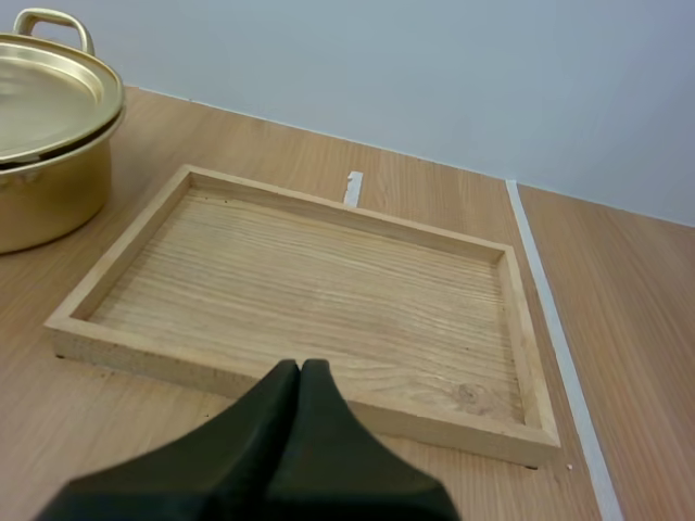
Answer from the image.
Prompt: Is it more than 0.2 m from the camera to point (279, 115)? Reply YES or NO.
Response: YES.

Prompt: Between point (339, 302) and point (207, 157), what's the distance (meters)? Tell me briefly.
Response: It's about 0.198 m.

Prompt: Work out how far point (151, 188) is from the camera's viewpoint. [meters] Tell me briefly.
Response: Depth: 0.328 m.

Prompt: What's the depth to point (456, 440) (meters)? Tell me briefly.
Response: Its depth is about 0.216 m.

Prompt: Let me know the depth of point (339, 302). [meters] Tell me briefly.
Response: Looks like 0.270 m.

Prompt: At what distance from the camera does point (207, 157) appear (meters)? Tell me briefly.
Response: Around 0.373 m.

Prompt: Depth to point (387, 352), please. [meters] Tell me briefly.
Response: Around 0.250 m.

Prompt: depth of point (101, 143)
[meters] Tell me briefly.
Response: Around 0.257 m.

